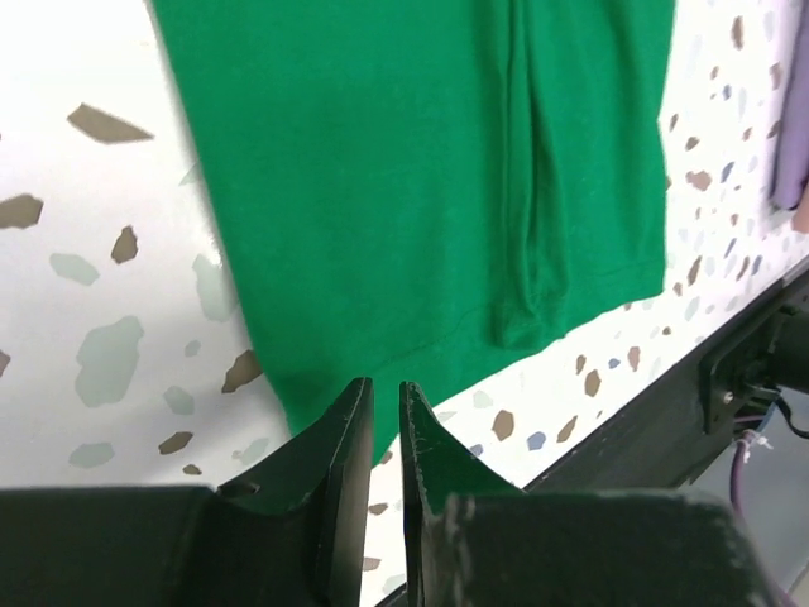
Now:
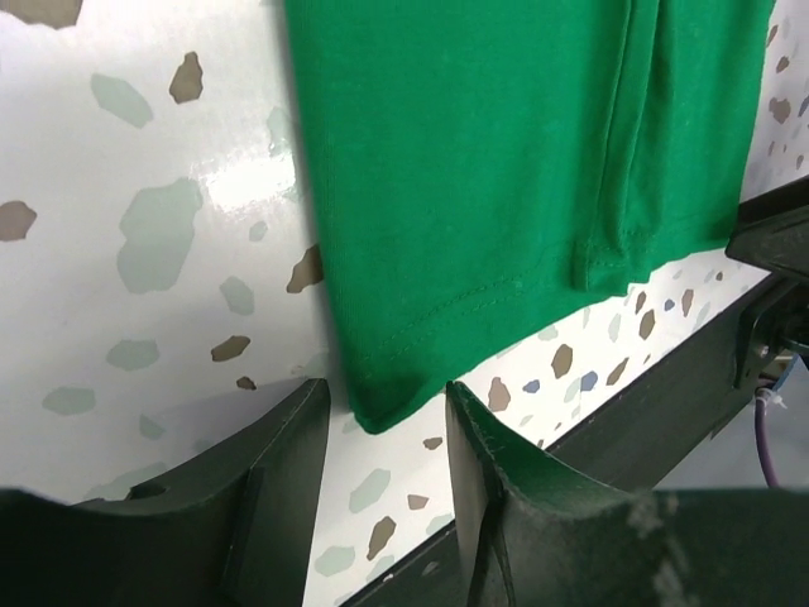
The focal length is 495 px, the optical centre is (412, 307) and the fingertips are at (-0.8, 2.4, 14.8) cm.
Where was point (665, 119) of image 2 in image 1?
[556, 198]
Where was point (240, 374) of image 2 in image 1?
[186, 463]
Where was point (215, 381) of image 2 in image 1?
[164, 470]
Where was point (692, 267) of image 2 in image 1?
[633, 325]
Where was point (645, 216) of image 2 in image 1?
[554, 280]
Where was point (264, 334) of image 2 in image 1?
[205, 428]
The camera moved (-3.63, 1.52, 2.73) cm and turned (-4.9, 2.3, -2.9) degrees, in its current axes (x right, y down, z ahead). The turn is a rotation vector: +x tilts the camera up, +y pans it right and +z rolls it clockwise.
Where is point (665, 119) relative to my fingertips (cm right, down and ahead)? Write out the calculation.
Same point in image 1: (556, 198)
Lens distortion: small
With the camera's turn undone = (556, 198) rotated by (4.9, -2.3, 2.9) degrees = (544, 161)
Shift in x = 544 - 665 = -121 px
Pixels from centre = 544 - 412 = 132 px
Depth = (focal length · move right - pixels from centre · move ahead) / shift = (495 · (-3.63) - 132 · 2.73) / (-121) = (-1796.85 - 360.36) / (-121) = -2157.21 / (-121) = 17.8 cm
Right of the camera ≈ 9.2 cm
Down from the camera ≈ -6.9 cm
Offset = (right, down, depth) - fingertips = (9.2, -6.9, 17.8) - (-0.8, 2.4, 14.8) = (10.0, -9.3, 3.0) cm
Between the fingers? no
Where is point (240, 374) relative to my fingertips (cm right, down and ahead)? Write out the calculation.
Same point in image 1: (186, 463)
Lens distortion: small
With the camera's turn undone = (186, 463) rotated by (4.9, -2.3, 2.9) degrees = (160, 408)
Shift in x = 160 - 240 = -80 px
Pixels from centre = 160 - 412 = -252 px
Depth = (focal length · move right - pixels from centre · move ahead) / shift = (495 · (-3.63) - (-252) · 2.73) / (-80) = (-1796.85 - (-687.96)) / (-80) = -1108.89 / (-80) = 13.9 cm
Right of the camera = (x - centre x) · depth / focal length = (240 - 412) · 13.9 / 495 = -4.8 cm
Down from the camera = (y - centre y) · depth / focal length = (374 - 307) · 13.9 / 495 = 1.9 cm
Offset = (right, down, depth) - fingertips = (-4.8, 1.9, 13.9) - (-0.8, 2.4, 14.8) = (-4.0, -0.5, -0.9) cm
Between the fingers? maybe
